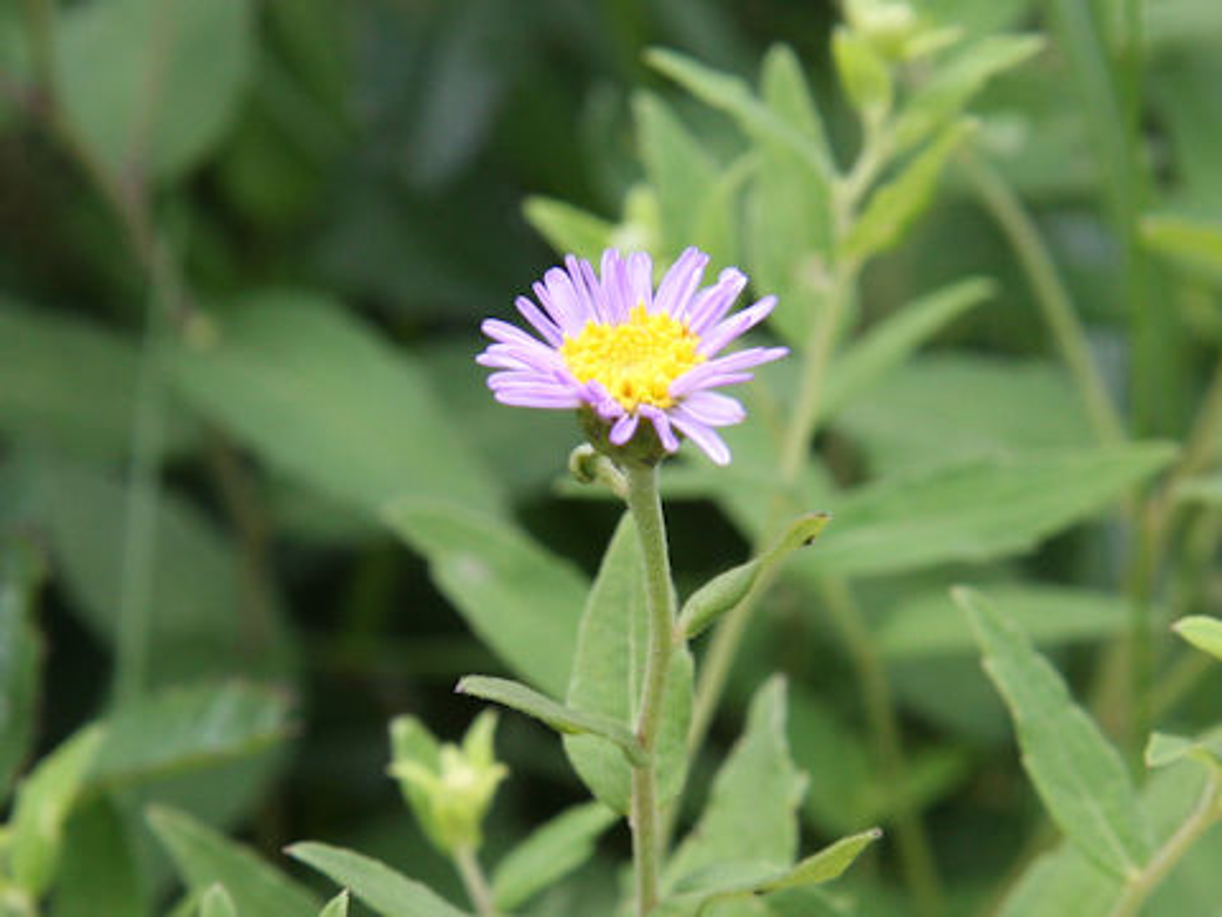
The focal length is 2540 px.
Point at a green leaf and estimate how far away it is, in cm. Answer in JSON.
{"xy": [976, 510], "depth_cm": 31.8}
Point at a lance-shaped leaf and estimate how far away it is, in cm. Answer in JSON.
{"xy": [625, 678], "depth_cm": 24.9}
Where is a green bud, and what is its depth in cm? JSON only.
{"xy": [446, 780], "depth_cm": 27.8}
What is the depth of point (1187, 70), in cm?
44.2
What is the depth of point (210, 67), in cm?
42.5
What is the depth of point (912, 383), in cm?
40.9
